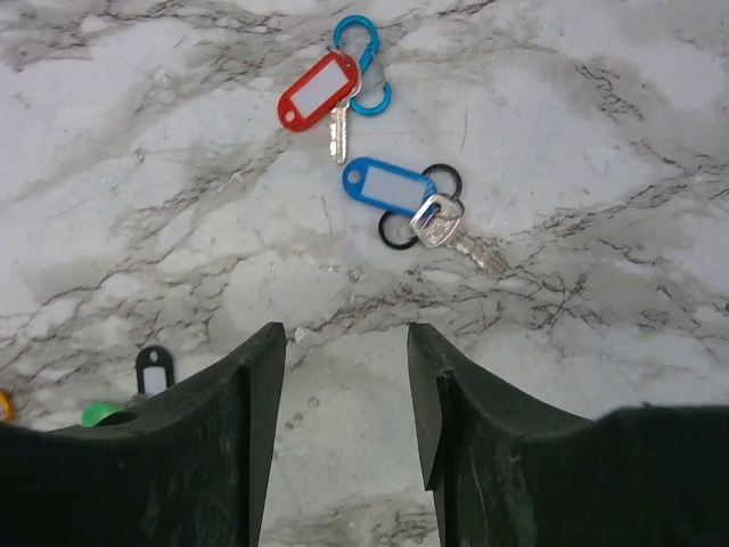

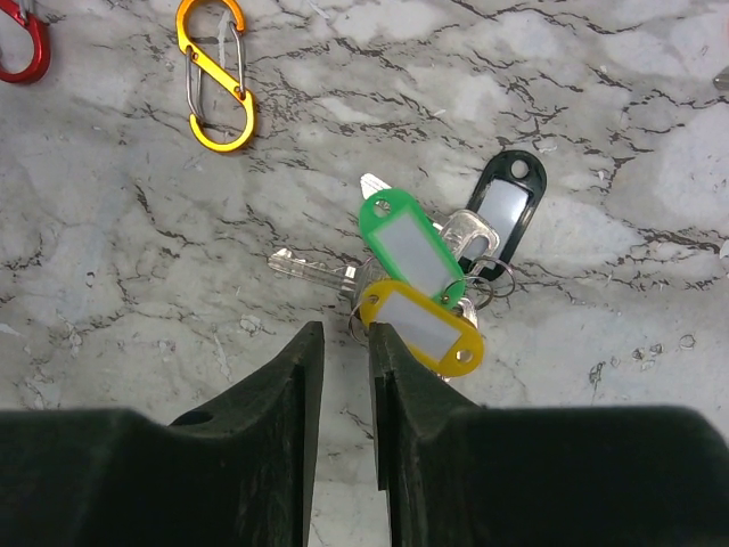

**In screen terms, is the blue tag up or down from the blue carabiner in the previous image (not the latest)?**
down

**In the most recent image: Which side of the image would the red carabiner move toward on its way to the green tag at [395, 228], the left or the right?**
right

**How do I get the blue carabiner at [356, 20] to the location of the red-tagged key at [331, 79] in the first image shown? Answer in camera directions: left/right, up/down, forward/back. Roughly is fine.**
1 cm left, then 3 cm down, then 0 cm back

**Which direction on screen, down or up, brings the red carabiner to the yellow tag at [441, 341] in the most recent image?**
down

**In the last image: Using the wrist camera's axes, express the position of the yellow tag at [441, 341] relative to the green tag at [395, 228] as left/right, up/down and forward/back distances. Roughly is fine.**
2 cm right, then 4 cm down, then 1 cm forward

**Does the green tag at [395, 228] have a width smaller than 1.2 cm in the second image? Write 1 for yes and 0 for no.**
0

